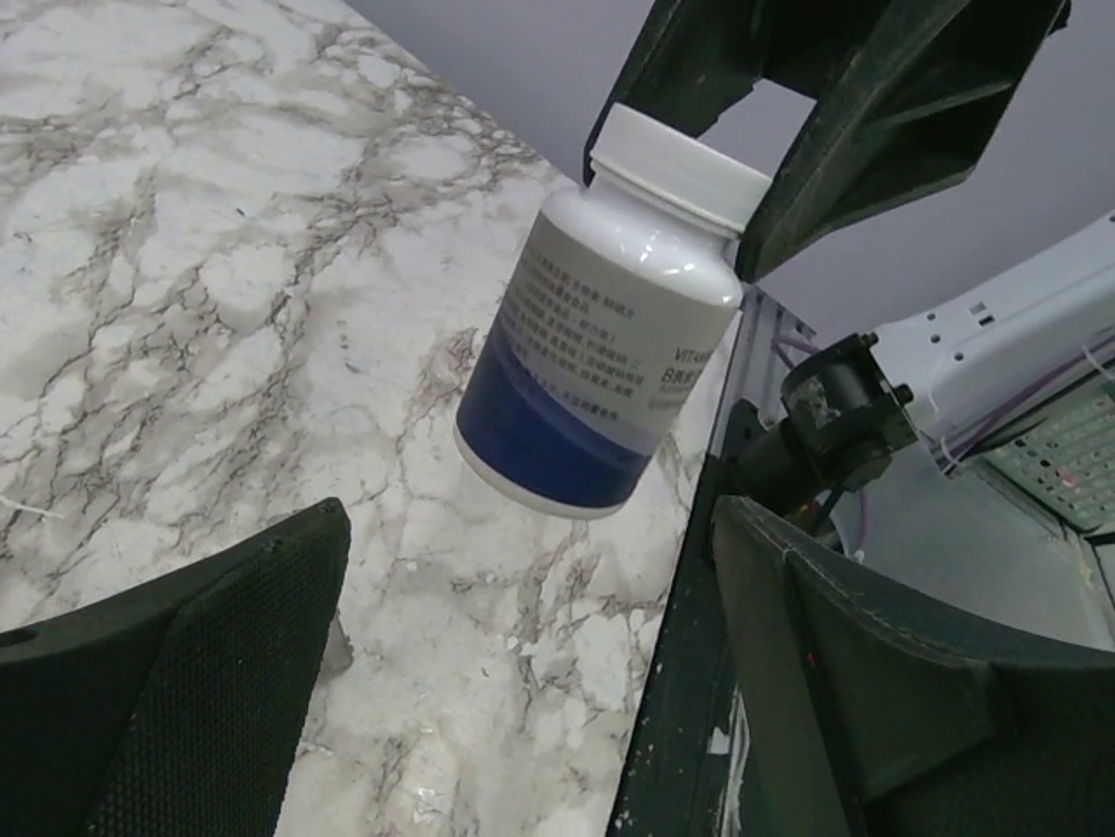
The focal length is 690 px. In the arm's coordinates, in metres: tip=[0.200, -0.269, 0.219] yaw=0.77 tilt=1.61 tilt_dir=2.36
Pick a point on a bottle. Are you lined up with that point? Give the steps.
Bottle: at (621, 300)
Spot straight below the gripper: (302, 766)
Offset right in the picture ≈ -0.003 m
Offset up in the picture ≈ 0.023 m
Picture right, in the arm's axes = (cos(yaw), sin(yaw)) = (cos(0.77), sin(0.77)) = (0.718, 0.696)
Picture up, in the arm's axes = (-sin(yaw), cos(yaw)) = (-0.696, 0.718)
Move = offset right * picture right + offset up * picture up = -0.003 * (0.718, 0.696) + 0.023 * (-0.696, 0.718) = (-0.018, 0.014) m
New position = tip + move = (0.200, -0.269) + (-0.018, 0.014) = (0.182, -0.255) m
Length of the move = sqrt((-0.018)^2 + 0.014^2) = 0.023 m
Lined up (within 0.02 m)? 0.023 >= 0.02, so no
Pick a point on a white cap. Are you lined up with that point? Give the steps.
White cap: at (640, 149)
Spot straight below the gripper: (302, 766)
Offset right in the picture ≈ -0.011 m (as if seen from straight overhead; perspective puts the point's pixel right of the landing spot)
Offset up in the picture ≈ 0.041 m
Picture right, in the arm's axes = (cos(yaw), sin(yaw)) = (cos(0.77), sin(0.77)) = (0.718, 0.696)
Picture up, in the arm's axes = (-sin(yaw), cos(yaw)) = (-0.696, 0.718)
Move = offset right * picture right + offset up * picture up = -0.011 * (0.718, 0.696) + 0.041 * (-0.696, 0.718) = (-0.036, 0.022) m
New position = tip + move = (0.200, -0.269) + (-0.036, 0.022) = (0.164, -0.247) m
Length of the move = sqrt((-0.036)^2 + 0.022^2) = 0.042 m
Lined up (within 0.02 m)? 0.042 >= 0.02, so no
